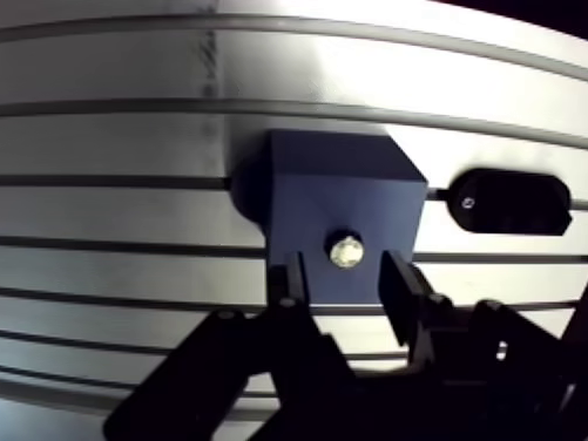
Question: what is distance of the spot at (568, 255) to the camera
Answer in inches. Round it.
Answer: 13 inches

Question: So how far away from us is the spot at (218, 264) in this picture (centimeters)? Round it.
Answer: 31 centimeters

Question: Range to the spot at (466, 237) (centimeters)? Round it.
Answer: 31 centimeters

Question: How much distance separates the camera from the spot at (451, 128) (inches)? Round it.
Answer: 11 inches

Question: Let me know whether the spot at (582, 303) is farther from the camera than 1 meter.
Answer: Yep

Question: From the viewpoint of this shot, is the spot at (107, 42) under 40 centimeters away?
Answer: Yep

